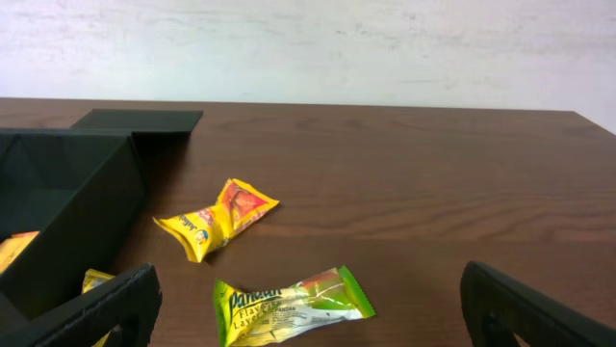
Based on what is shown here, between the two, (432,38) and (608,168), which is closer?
(608,168)

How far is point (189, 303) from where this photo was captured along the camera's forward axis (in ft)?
0.860

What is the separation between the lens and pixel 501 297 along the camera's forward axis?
74mm

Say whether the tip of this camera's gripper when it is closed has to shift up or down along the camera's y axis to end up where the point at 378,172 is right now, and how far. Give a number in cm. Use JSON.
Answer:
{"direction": "up", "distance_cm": 3.5}

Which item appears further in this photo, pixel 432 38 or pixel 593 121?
pixel 593 121

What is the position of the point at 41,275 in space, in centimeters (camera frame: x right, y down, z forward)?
(-17.7, 6.9, 20.7)

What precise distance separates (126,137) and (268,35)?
12.96 inches

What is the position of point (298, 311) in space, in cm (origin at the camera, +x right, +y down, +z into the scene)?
(-0.5, 10.7, 23.9)

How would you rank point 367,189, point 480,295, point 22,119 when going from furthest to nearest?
point 22,119
point 367,189
point 480,295

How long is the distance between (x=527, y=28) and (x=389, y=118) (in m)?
0.282

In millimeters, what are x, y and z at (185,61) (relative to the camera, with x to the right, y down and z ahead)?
(-223, -206, 578)

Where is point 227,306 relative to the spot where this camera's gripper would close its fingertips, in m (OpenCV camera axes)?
(-0.056, 0.062, 0.130)

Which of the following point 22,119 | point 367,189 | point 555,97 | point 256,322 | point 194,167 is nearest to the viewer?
point 256,322

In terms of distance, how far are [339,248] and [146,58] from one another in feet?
1.668

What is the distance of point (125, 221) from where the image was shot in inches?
12.56

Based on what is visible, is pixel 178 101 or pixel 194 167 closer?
pixel 194 167

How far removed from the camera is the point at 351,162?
44.3cm

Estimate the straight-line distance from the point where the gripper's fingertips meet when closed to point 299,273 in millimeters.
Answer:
204

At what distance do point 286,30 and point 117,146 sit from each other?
360 millimetres

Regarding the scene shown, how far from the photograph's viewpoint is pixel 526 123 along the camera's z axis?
563mm

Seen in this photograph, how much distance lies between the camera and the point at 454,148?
48.1 cm

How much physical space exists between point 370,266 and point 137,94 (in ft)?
1.843

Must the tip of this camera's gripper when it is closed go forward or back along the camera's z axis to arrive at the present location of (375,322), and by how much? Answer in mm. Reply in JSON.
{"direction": "forward", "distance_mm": 158}

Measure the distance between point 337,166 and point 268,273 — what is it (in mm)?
195

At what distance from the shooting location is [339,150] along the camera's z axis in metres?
0.470

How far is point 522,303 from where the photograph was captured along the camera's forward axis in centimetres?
6.9

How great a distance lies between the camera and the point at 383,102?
617 millimetres
